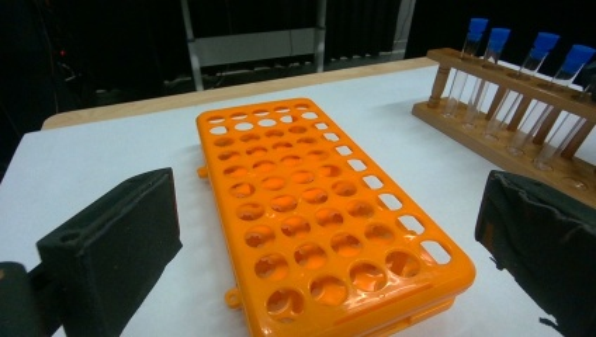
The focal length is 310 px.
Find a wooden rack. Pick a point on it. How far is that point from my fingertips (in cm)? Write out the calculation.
Where the fingertips would meet: at (324, 189), depth ≈ 11.4 cm
Wooden rack: at (569, 177), depth ≈ 28.7 cm
Forward = object depth - fingertip depth = 28.7 - 11.4 = 17.3 cm
Right of the fingertips ≈ 24.8 cm
Down from the fingertips ≈ 0.1 cm
Straight-line distance = sqrt(forward^2 + right^2 + down^2) = sqrt(17.3^2 + 24.8^2 + 0.1^2) = 30.2 cm
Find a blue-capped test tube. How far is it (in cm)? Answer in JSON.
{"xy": [478, 23], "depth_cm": 32.1}
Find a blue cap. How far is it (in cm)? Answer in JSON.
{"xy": [579, 54], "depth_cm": 25.5}
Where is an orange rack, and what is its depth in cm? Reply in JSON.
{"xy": [350, 268], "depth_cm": 16.3}
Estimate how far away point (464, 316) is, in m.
0.19
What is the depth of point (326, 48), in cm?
241.0
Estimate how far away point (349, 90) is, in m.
0.48
